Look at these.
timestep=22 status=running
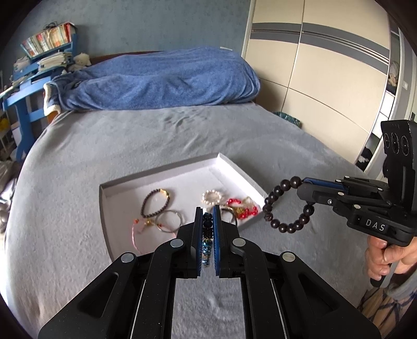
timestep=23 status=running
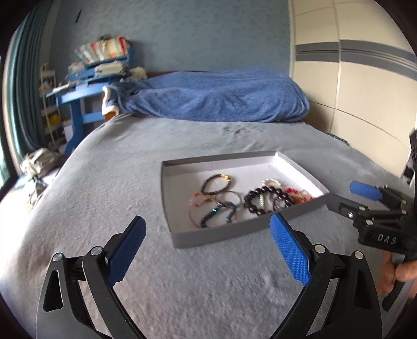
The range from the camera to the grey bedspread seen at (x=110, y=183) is 0.30 m.
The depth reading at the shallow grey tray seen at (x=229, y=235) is 0.20 m.
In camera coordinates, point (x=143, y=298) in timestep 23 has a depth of 0.12 m.
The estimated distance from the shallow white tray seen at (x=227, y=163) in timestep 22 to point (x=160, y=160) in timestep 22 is 0.17 m.
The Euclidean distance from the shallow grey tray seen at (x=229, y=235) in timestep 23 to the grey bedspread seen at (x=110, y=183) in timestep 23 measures 0.27 m.
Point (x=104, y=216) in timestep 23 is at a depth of 0.22 m.
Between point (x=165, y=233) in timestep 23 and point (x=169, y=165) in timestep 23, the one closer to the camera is point (x=165, y=233) in timestep 23.
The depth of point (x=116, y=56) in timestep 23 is 1.07 m.
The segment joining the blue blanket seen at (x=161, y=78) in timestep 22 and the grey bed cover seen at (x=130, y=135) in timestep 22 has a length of 0.51 m.
